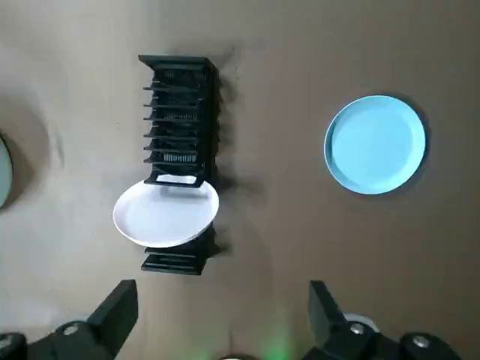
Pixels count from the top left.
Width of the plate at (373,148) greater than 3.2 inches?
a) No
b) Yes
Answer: b) Yes
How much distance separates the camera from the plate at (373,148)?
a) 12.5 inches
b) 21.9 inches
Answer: b) 21.9 inches
